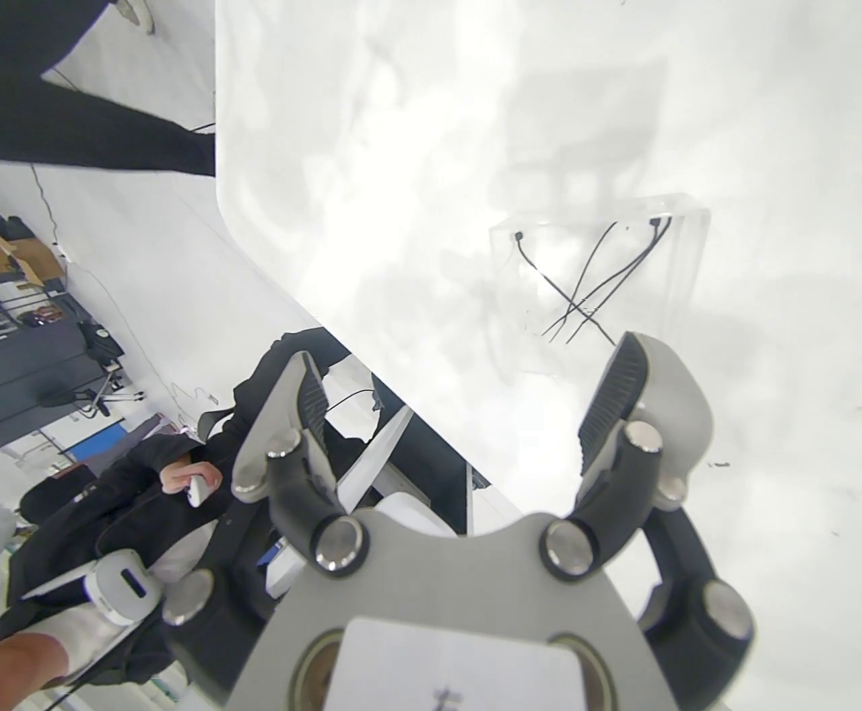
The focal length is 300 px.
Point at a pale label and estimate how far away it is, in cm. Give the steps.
Position in the image: (465, 666)
Opposite edges: (335, 664), (580, 664)
Size in pixels = 580 - 335 = 245 px
Physical size ~ 3.4 cm
Distance from the camera = focal length * physical size / size in pixels = 300 * 3.4 / 245 = 4.2 cm
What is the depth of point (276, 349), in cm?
76.1
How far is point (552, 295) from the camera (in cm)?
19.6
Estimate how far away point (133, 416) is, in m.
3.910
